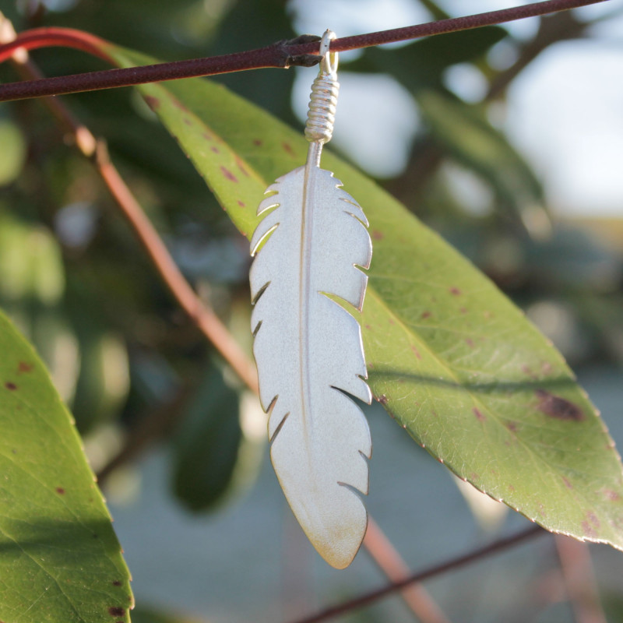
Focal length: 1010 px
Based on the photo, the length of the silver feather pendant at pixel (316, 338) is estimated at 53 millimetres.
